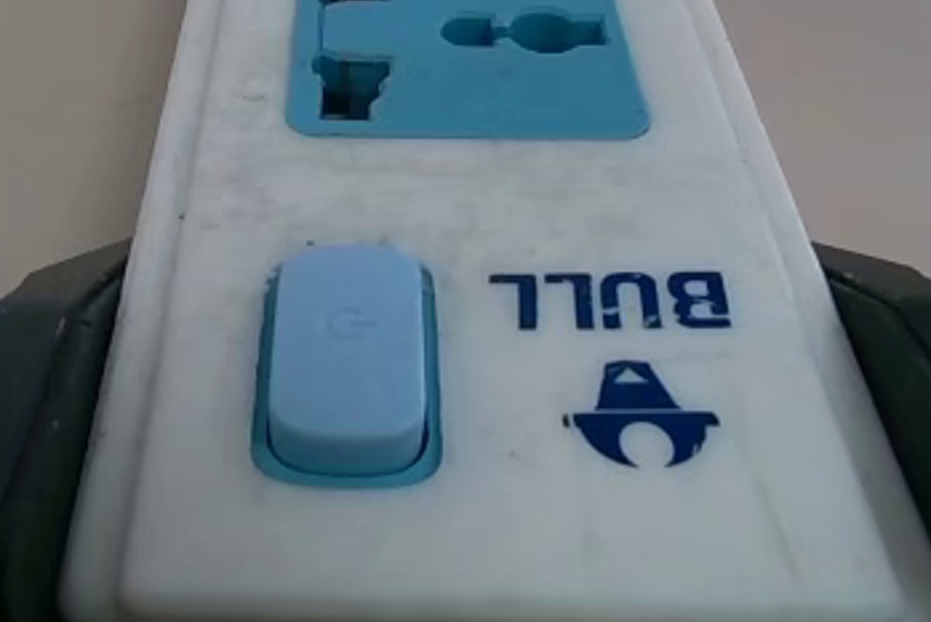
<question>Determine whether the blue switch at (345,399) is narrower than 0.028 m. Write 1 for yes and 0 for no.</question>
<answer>1</answer>
